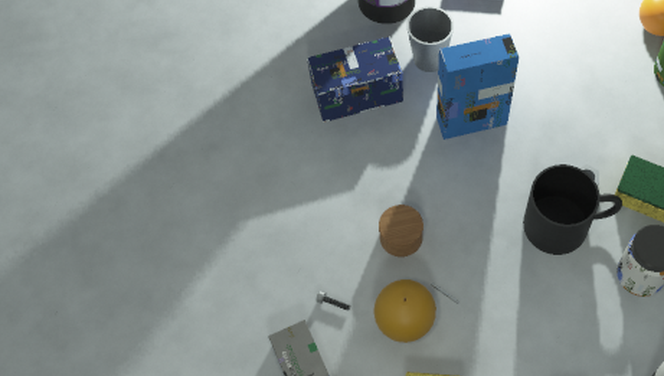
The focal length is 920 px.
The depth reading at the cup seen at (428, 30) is 4 ft.
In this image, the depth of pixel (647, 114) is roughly 4 ft.
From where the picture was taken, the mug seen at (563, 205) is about 4 ft away.
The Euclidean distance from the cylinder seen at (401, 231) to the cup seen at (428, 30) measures 1 ft.
